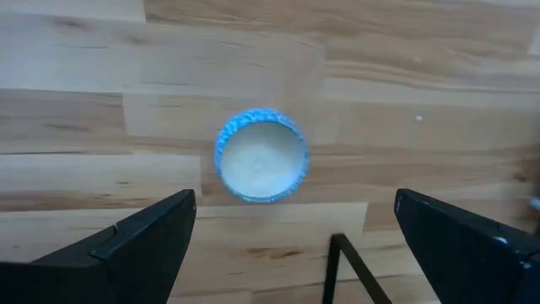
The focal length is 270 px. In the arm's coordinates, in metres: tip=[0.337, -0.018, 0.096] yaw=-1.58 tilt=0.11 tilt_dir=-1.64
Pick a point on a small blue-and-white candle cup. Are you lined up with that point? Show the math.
Small blue-and-white candle cup: pixel (261, 157)
Where the gripper would land: (278, 138)
Offset right in the image ≈ -0.011 m
Offset up in the image ≈ -0.014 m
Image right, in the arm's axes = (cos(yaw), sin(yaw)) = (cos(-1.58), sin(-1.58)) = (-0.009, -1.000)
Image up, in the arm's axes = (-sin(yaw), cos(yaw)) = (1.000, -0.009)
Move = offset right × image right + offset up × image up = -0.011 × (-0.009, -1.000) + (-0.014) × (1.000, -0.009) = (-0.014, 0.011) m
New position = tip + move = (0.337, -0.018) + (-0.014, 0.011) = (0.323, -0.007) m
Distance to move = √((-0.014)² + 0.011²) = 0.018 m
Lined up (within 0.02 m)? 0.018 < 0.02, so yes
